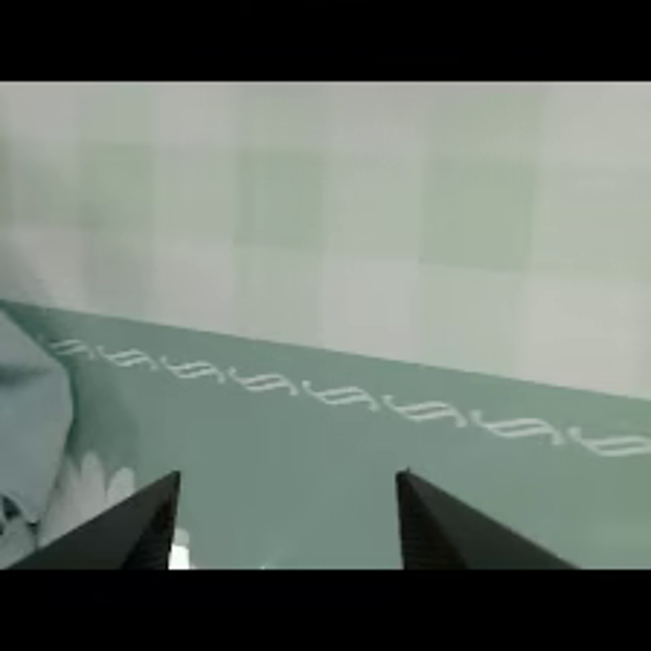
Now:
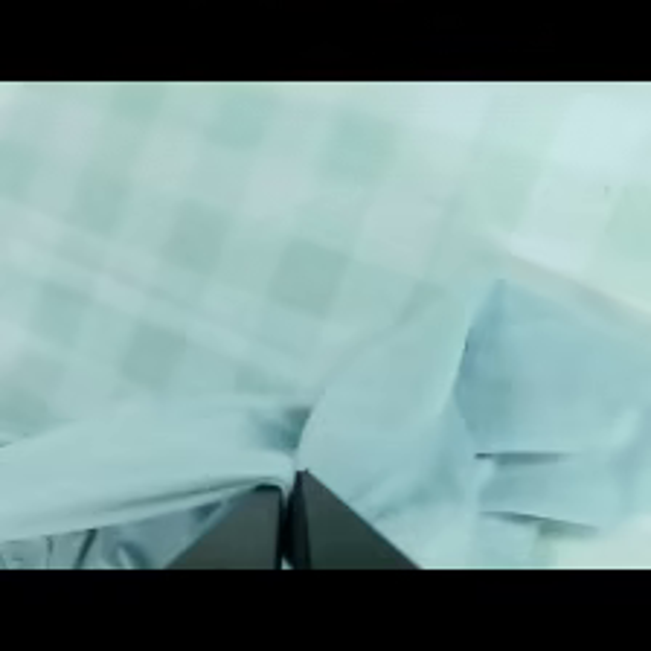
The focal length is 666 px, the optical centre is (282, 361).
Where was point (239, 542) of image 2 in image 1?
on the gripper
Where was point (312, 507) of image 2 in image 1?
on the gripper
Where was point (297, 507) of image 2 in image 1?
on the gripper
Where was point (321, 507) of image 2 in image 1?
on the gripper
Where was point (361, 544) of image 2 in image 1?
on the gripper
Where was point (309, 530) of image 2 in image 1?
on the gripper
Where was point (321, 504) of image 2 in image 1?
on the gripper
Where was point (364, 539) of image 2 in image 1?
on the gripper
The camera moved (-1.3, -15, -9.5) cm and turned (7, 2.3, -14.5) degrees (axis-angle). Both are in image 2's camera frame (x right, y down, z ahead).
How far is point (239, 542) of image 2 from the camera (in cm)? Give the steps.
In image 1: it moves with the camera, so can't triangulate
Depth ≈ 14.3 cm
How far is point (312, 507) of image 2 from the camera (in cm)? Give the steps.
In image 1: it moves with the camera, so can't triangulate
Depth ≈ 16.7 cm
